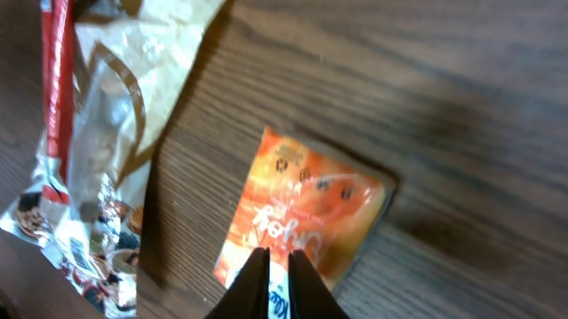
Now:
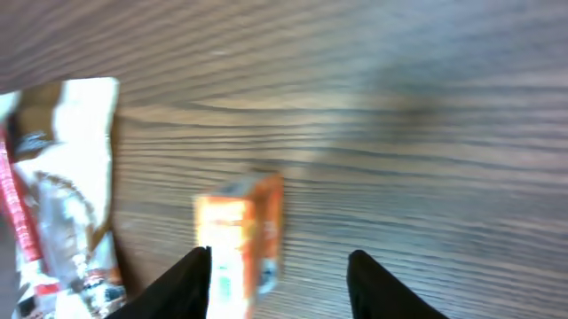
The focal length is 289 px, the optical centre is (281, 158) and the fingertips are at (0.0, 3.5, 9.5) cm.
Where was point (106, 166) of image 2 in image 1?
[183, 75]
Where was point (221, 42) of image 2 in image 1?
out of view
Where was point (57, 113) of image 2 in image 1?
out of view
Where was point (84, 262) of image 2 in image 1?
[111, 187]
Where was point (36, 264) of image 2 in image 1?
[54, 163]
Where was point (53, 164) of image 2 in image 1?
[124, 46]
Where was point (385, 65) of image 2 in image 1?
out of view
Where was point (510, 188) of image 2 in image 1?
out of view
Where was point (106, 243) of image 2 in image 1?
[142, 174]
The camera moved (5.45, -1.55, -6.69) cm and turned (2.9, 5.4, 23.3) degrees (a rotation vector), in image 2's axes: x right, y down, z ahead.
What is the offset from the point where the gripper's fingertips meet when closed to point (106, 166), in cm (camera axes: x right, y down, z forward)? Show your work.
Same point in image 1: (183, 75)
Lens distortion: small
With the camera's turn undone = (183, 75) rotated by (-2.9, -5.4, -23.3) degrees = (130, 139)
Shift in y = 139 - 166 = -27 px
Pixels from centre = 139 - 158 = -19 px
Depth = (focal length × move down - pixels from centre × move ahead) / shift = (289 × (-1.55) - (-19) × (-6.69)) / (-27) = (-447.95 - 127.11) / (-27) = -575.06 / (-27) = 21.3 cm
Right of the camera = (x - centre x) × depth / focal length = (106 - 281) × 21.3 / 289 = -12.9 cm
Down from the camera = (y - centre y) × depth / focal length = (166 - 158) × 21.3 / 289 = 0.6 cm
From the fingertips = (right, down, depth) - fingertips = (-12.9, 0.6, 21.3) - (0.0, 3.5, 9.5) = (-12.9, -2.9, 11.8) cm
Is that point where the fingertips would close? no
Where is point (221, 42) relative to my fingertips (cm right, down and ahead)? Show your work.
Same point in image 1: out of view, so can't triangulate
Depth by eye ≈ 17.5 cm
Right of the camera = (x - centre x) × depth / focal length = (221 - 281) × 17.5 / 289 = -3.6 cm
Down from the camera = (y - centre y) × depth / focal length = (42 - 158) × 17.5 / 289 = -7.0 cm
From the fingertips = (right, down, depth) - fingertips = (-3.6, -7.0, 17.5) - (0.0, 3.5, 9.5) = (-3.6, -10.5, 8.0) cm
Is that point where the fingertips would close? no
